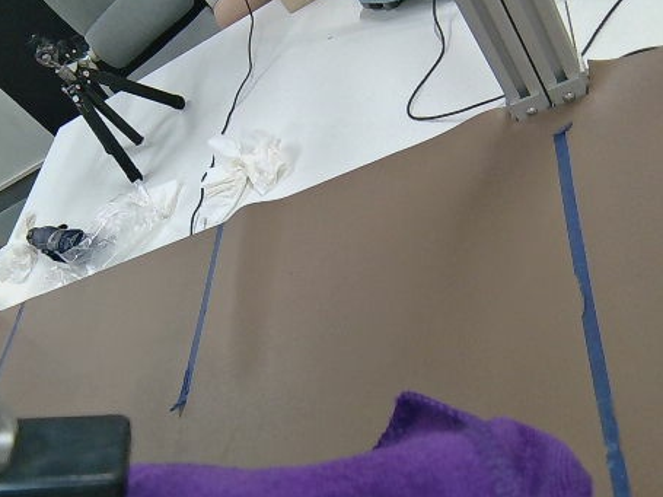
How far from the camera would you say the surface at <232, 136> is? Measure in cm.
113 centimeters or so.
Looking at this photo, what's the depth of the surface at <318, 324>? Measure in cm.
About 63 centimeters.
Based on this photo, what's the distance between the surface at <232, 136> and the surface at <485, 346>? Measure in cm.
Just about 72 centimeters.
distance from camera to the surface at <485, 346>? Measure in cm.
Somewhere near 52 centimeters.
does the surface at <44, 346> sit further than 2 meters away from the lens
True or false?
False
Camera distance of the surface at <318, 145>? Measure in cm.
98 centimeters, roughly.
